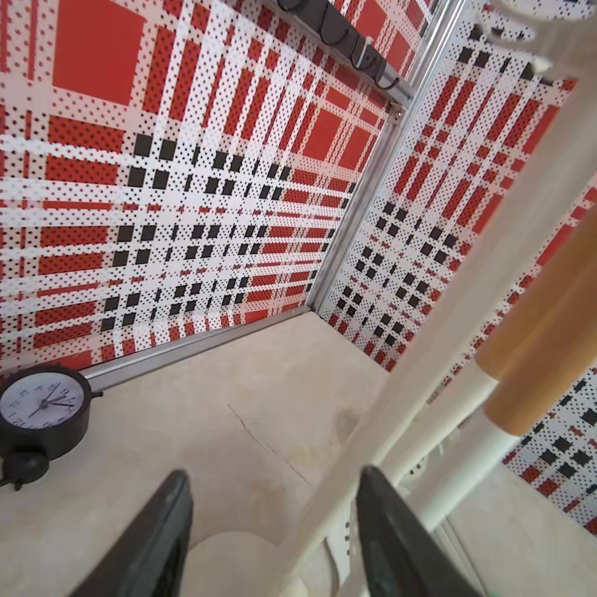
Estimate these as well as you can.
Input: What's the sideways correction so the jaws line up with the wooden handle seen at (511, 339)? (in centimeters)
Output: In the left-right direction, the wooden handle seen at (511, 339) is displaced from the claw by 10.2 cm right.
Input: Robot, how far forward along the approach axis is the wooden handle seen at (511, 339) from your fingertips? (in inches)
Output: In the pointing direction, the distance still to close between the jaws and the wooden handle seen at (511, 339) is 2.3 in.
